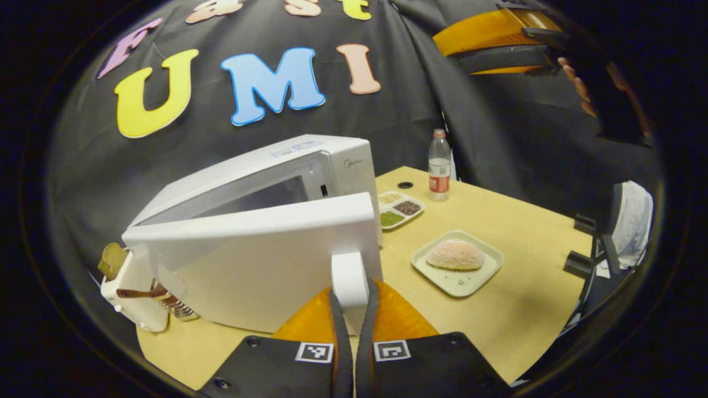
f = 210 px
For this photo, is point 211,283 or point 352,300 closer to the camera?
point 352,300

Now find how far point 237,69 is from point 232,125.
230 mm

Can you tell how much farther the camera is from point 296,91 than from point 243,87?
107 mm

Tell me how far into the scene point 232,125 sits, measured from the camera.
553 mm

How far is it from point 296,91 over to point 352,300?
756 mm

